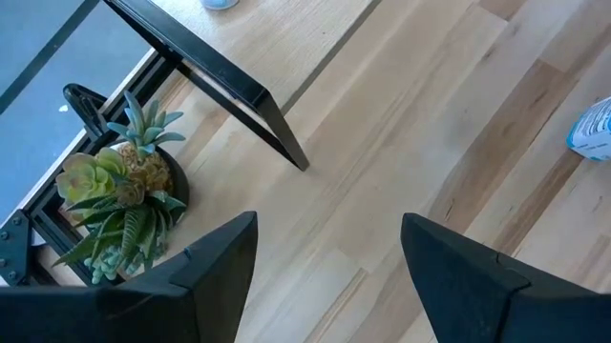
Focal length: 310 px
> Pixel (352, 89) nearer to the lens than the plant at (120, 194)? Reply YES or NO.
NO
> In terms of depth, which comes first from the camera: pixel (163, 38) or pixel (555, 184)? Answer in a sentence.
In this photo, of pixel (163, 38) and pixel (555, 184), the one closer to the camera is pixel (163, 38).
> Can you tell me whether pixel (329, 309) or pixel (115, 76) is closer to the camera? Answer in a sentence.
Looking at pixel (329, 309) and pixel (115, 76), the camera sits closer to pixel (329, 309).
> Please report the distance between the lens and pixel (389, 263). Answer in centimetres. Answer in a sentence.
From the viewpoint of this photo, pixel (389, 263) is 30.1 centimeters away.
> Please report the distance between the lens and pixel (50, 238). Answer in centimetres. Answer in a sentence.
Measured from the camera, pixel (50, 238) is 33.7 centimeters away.
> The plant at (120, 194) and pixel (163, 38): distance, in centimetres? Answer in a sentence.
The real-world distance between the plant at (120, 194) and pixel (163, 38) is approximately 13.4 centimeters.
